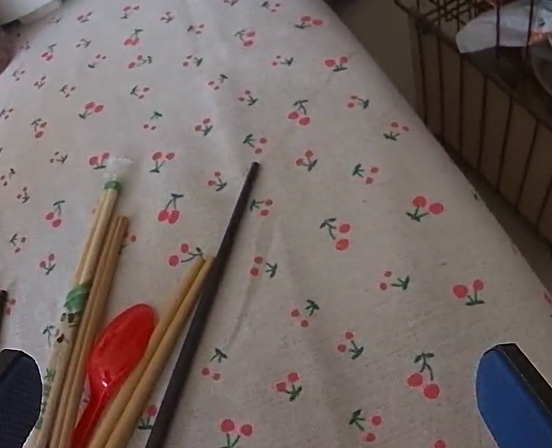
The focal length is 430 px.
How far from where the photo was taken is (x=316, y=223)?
0.247 meters

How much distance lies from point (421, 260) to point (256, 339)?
81mm

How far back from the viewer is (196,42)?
0.334 meters

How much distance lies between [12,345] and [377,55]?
616 millimetres

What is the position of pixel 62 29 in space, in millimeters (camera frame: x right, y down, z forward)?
(-176, -159, 379)

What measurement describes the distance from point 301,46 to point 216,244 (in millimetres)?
139

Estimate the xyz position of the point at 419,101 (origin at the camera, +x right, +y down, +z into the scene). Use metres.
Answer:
(0.167, -0.140, 0.569)

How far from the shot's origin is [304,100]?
11.31 inches

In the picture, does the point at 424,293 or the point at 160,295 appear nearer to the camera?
the point at 424,293

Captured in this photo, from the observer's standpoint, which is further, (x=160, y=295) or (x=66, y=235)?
(x=66, y=235)

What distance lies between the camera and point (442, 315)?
0.687 feet

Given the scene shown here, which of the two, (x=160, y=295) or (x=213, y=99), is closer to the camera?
(x=160, y=295)

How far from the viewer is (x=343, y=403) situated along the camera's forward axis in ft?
0.664

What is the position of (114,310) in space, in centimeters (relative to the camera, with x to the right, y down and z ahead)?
(-8.0, 4.4, 24.8)

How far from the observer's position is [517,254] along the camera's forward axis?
22.2cm

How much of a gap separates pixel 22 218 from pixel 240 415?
18.4 centimetres

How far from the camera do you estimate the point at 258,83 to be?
0.301 meters

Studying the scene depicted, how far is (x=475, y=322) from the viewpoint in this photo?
0.204 metres

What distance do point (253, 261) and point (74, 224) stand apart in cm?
11.2

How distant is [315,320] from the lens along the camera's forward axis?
0.736ft

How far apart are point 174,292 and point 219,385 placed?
2.08 inches

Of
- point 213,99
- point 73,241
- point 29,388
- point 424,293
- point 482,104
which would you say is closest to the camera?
point 29,388

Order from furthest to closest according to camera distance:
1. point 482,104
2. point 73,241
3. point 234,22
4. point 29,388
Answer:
point 482,104, point 234,22, point 73,241, point 29,388
